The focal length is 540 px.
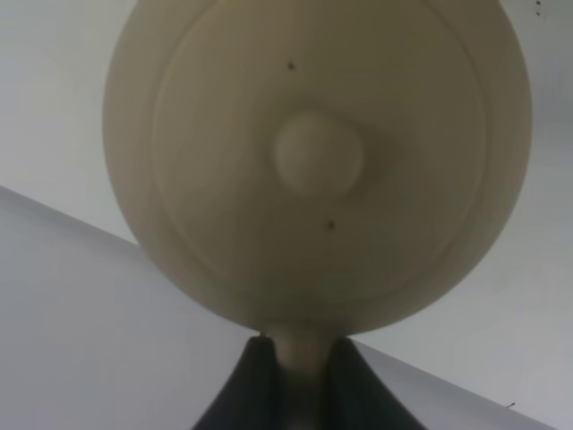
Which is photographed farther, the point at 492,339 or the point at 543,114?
the point at 492,339

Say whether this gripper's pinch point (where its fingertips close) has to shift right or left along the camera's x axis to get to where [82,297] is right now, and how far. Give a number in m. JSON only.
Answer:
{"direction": "left", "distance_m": 0.128}

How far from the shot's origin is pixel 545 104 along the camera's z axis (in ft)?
0.660

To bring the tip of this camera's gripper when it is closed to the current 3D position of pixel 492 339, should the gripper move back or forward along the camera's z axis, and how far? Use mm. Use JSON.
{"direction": "forward", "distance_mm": 165}

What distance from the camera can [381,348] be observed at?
320 mm

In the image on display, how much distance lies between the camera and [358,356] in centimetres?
10.7

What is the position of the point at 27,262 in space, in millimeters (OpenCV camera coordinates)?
(-157, 26, 326)

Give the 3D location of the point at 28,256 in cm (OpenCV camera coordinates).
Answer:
(-15.6, 2.2, 32.6)

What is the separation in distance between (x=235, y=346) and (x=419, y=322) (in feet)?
0.370

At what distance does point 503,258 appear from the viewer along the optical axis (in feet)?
0.828

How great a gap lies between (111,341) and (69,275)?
4.8 cm

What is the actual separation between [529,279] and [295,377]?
187mm

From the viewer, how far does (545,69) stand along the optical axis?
19.3 centimetres

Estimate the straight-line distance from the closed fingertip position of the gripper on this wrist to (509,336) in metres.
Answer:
0.198

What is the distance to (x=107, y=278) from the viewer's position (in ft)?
1.095

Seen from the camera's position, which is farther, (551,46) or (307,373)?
(551,46)

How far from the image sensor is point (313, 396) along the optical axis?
0.351 ft

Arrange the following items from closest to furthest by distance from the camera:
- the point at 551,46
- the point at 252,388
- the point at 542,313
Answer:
the point at 252,388
the point at 551,46
the point at 542,313

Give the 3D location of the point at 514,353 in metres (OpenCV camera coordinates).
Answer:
(0.119, 0.072, 0.293)

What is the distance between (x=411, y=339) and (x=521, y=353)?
57 millimetres

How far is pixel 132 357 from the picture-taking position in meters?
0.319

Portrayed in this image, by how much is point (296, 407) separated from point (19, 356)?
0.261m

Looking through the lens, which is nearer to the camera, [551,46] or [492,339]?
[551,46]

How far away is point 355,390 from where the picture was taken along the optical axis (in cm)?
9.4

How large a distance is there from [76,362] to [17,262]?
0.228 ft

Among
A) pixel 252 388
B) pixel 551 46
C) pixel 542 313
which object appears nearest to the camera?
pixel 252 388

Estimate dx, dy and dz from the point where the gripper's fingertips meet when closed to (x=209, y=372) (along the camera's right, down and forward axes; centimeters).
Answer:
(-5.3, 6.2, 20.5)
